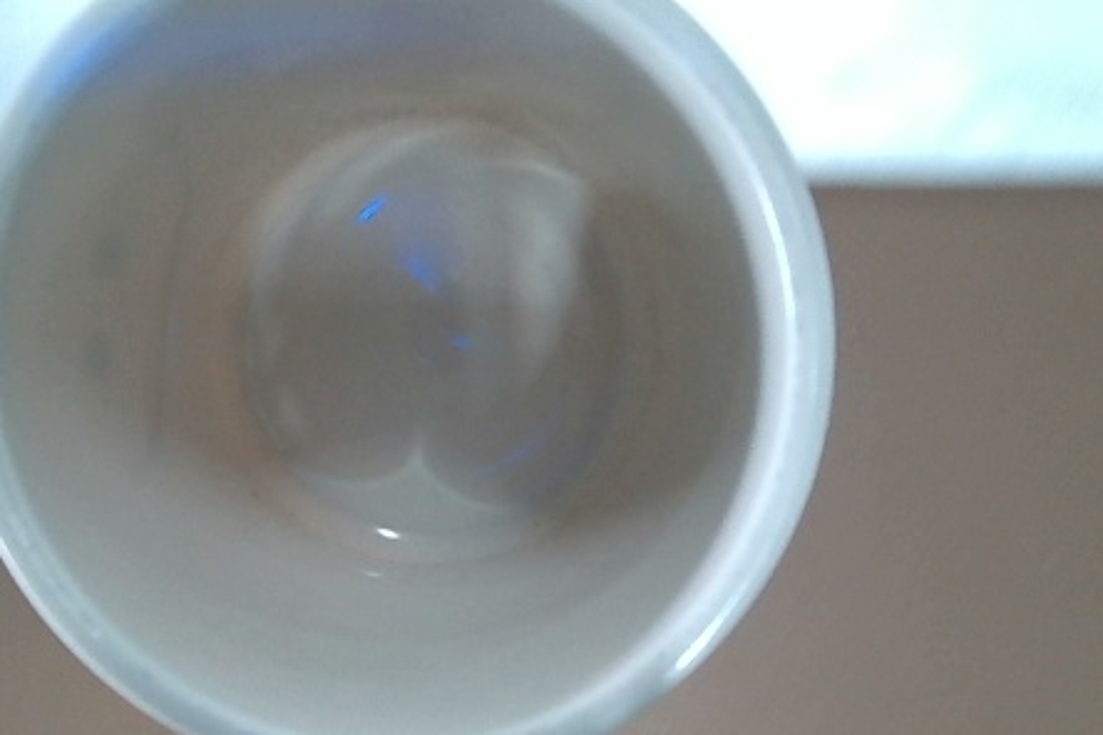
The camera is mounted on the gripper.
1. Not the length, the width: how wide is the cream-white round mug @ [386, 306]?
3.9 in
